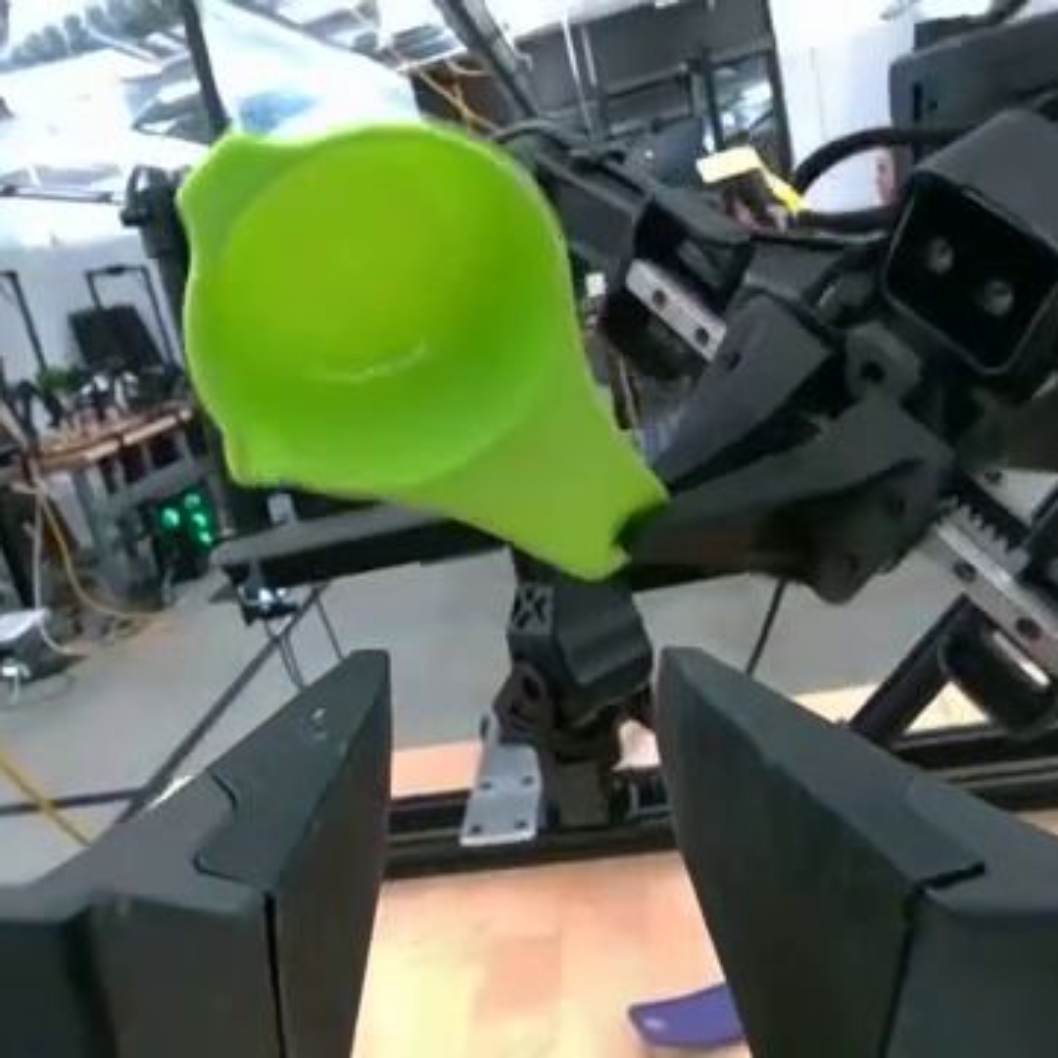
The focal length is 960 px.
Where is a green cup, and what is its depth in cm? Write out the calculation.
Position in the image: (362, 295)
Opposite edges: (222, 434), (569, 296)
Span in the image = √((569 - 222)² + (434 - 296)²) = 373 px
Actual span ≈ 7.1 cm
Distance from the camera = focal length · actual span / span in the image = 960 · 7.1 / 373 = 18.3 cm
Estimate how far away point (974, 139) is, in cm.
23.4
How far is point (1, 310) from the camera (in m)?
4.78
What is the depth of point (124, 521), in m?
4.58
